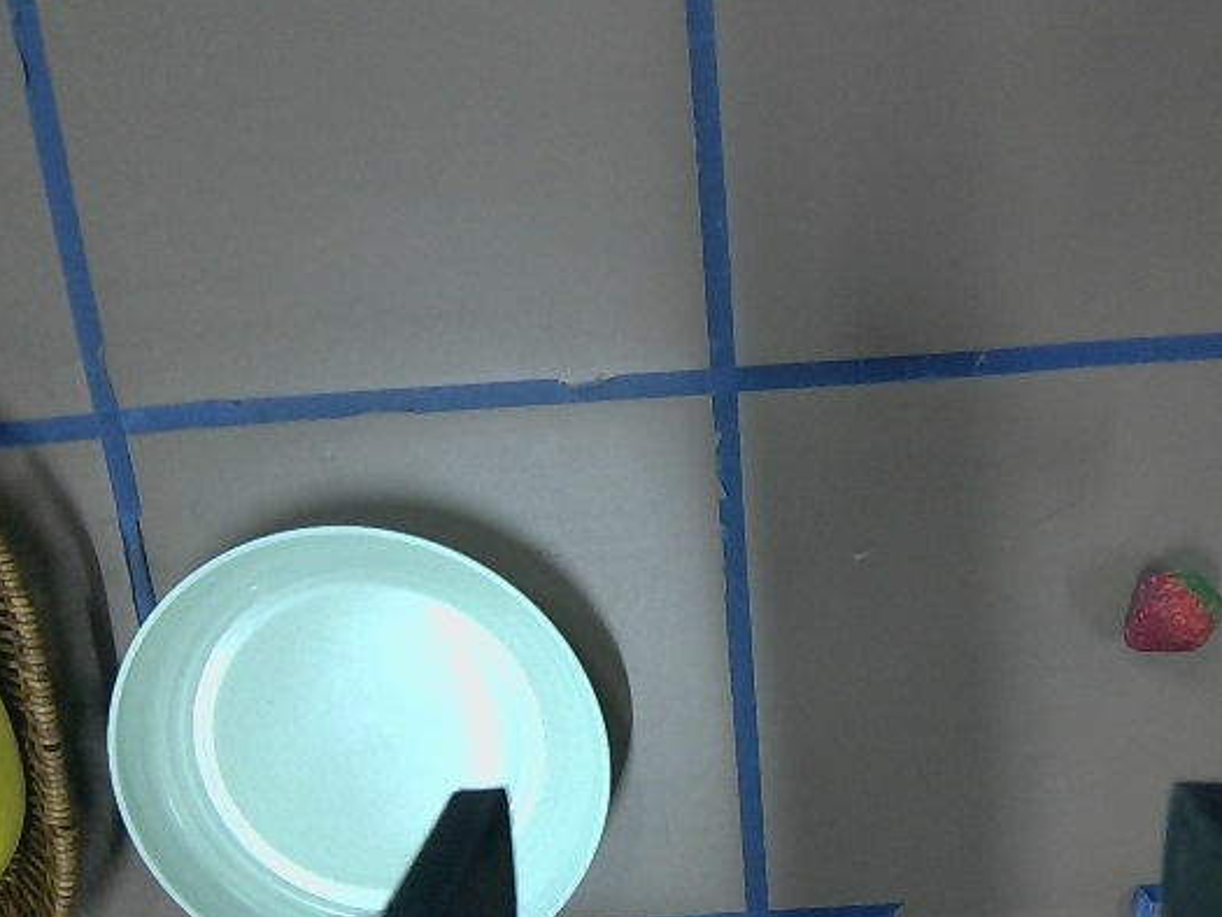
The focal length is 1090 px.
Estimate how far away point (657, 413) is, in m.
0.42
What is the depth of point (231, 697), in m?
0.44
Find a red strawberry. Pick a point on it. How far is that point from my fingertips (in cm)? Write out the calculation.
Where the fingertips would meet: pixel (837, 812), depth ≈ 15.9 cm
Red strawberry: pixel (1176, 608), depth ≈ 41.4 cm
Forward = object depth − fingertip depth = 41.4 − 15.9 = 25.5 cm
Right of the fingertips ≈ 14.7 cm
Down from the fingertips ≈ -1.6 cm
Distance = √(forward² + right² + down²) = √(25.5² + 14.7² + (-1.6)²) = 29.5 cm
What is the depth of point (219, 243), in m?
0.40
